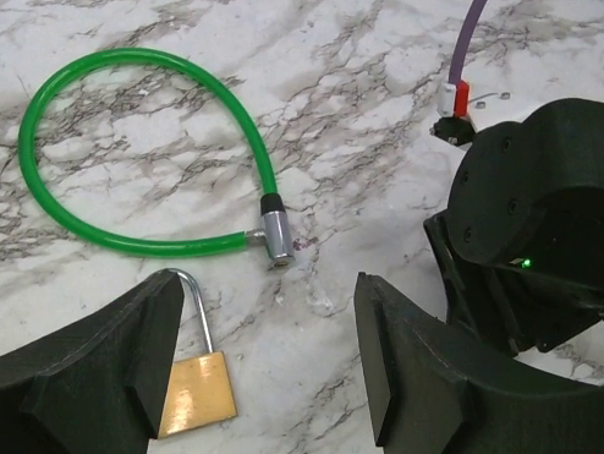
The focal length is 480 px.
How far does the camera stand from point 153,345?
118 mm

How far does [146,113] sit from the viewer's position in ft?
1.371

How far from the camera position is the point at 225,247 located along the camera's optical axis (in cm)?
36.8

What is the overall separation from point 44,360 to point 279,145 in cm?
36.0

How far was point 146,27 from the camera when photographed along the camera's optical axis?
1.501ft

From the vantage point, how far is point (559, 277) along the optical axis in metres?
0.193

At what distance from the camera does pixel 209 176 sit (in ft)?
1.318

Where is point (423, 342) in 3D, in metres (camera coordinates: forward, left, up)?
(0.089, -0.022, -0.021)

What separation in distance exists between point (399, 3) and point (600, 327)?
37.7cm

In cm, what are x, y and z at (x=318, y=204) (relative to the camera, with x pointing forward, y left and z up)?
(40.7, -1.4, 1.9)

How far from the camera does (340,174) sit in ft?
1.385

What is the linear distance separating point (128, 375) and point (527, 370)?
78 mm

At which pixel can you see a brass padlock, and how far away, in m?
(197, 392), 0.319 m

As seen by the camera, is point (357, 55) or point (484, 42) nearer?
point (357, 55)

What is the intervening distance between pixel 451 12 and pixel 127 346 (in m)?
0.541

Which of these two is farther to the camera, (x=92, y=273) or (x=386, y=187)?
(x=386, y=187)

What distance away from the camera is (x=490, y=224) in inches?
7.48

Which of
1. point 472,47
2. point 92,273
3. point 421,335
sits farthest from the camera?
point 472,47
